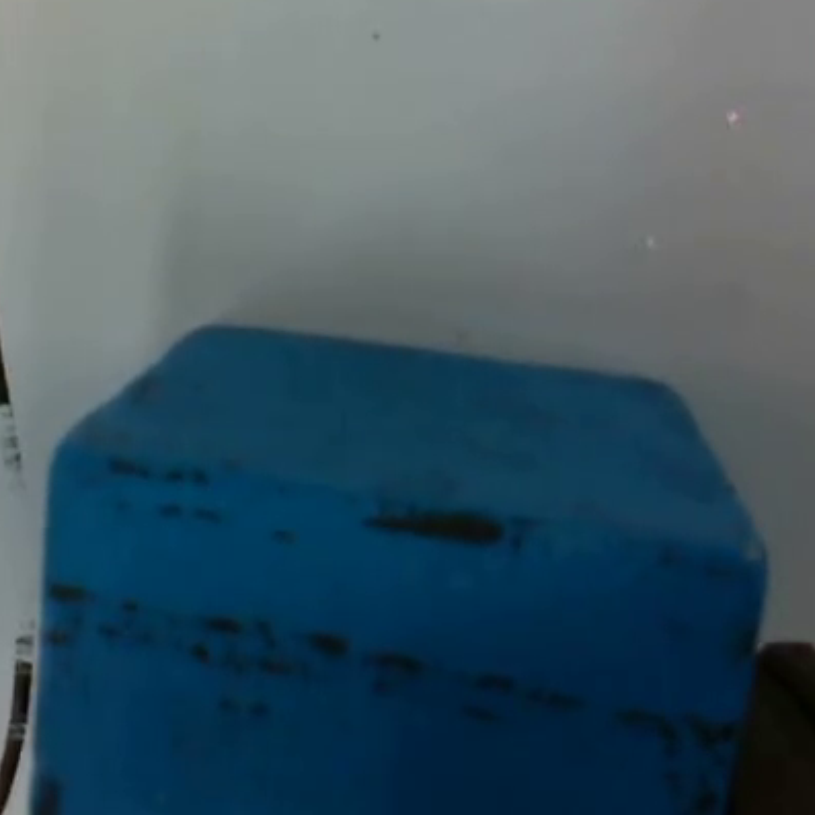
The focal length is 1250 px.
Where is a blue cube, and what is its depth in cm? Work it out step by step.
Pixel: (386, 600)
Endpoints: (46, 591), (762, 591)
Apparent span = 762 - 46 = 716 px
Actual span ≈ 5.2 cm
Distance from the camera = focal length * actual span / apparent span = 1250 * 5.2 / 716 = 9.1 cm
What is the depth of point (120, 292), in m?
0.140
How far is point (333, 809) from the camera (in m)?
0.095
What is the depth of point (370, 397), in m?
0.116
